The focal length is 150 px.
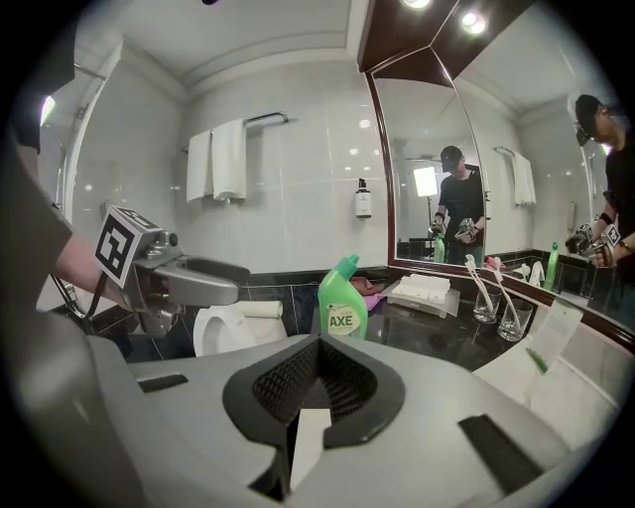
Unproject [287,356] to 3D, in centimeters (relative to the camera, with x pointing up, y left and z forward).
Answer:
(-5.8, 1.8, 7.5)

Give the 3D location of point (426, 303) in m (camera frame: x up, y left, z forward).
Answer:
(-0.149, -0.333, 0.399)

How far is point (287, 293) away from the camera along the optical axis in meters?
0.719

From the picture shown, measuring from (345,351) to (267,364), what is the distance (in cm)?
4.6

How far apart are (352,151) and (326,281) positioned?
2.095 ft

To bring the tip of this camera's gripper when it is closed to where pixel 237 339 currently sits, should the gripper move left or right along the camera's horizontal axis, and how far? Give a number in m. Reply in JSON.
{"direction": "left", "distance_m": 0.303}

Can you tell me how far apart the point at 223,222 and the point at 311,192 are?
18.04 inches

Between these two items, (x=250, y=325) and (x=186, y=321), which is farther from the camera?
(x=186, y=321)

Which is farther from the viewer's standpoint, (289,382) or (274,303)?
(274,303)

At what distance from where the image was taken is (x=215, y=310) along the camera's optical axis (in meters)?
0.511

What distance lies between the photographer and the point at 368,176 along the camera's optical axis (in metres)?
0.612

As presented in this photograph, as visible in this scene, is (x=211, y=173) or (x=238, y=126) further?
(x=211, y=173)

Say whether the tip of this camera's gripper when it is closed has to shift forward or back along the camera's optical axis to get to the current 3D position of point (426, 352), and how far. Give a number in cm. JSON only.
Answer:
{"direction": "forward", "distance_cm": 16.2}

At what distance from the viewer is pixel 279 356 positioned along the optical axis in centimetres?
7.4

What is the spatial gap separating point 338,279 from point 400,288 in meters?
0.390

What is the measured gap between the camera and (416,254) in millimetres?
607

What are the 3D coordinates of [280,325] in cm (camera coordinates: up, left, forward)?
(-35.2, 19.5, 69.6)

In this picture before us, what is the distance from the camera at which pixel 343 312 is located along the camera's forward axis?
242 mm

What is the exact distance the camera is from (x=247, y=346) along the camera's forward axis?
1.579 feet

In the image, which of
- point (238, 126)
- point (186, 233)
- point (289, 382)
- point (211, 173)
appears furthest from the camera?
point (186, 233)

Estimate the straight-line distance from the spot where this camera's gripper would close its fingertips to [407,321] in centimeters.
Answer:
41.9

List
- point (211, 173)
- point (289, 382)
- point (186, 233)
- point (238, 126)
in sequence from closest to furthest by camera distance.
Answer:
1. point (289, 382)
2. point (238, 126)
3. point (211, 173)
4. point (186, 233)

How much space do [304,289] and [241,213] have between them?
0.474m

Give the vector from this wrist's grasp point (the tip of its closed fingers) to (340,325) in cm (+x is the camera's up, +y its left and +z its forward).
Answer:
(-7.0, -4.5, 14.0)

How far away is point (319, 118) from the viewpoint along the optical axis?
22.41 inches

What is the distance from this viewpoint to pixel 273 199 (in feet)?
2.117

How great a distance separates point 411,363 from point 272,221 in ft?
2.266
